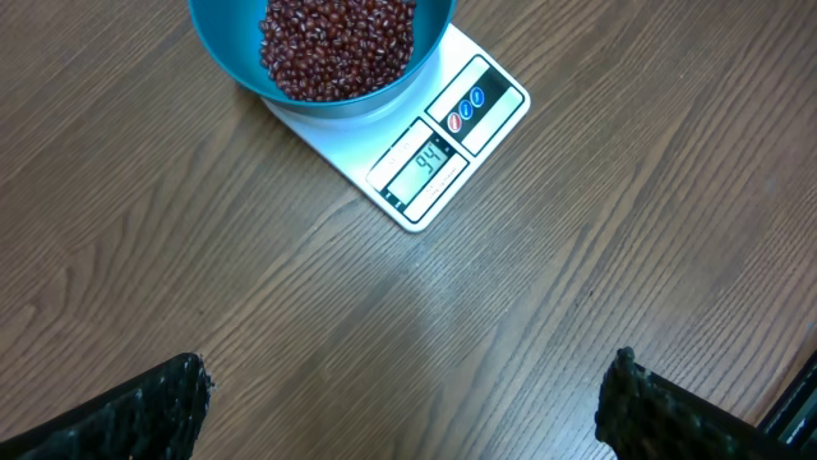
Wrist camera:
axial distance tip to the scale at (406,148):
25.2 cm.
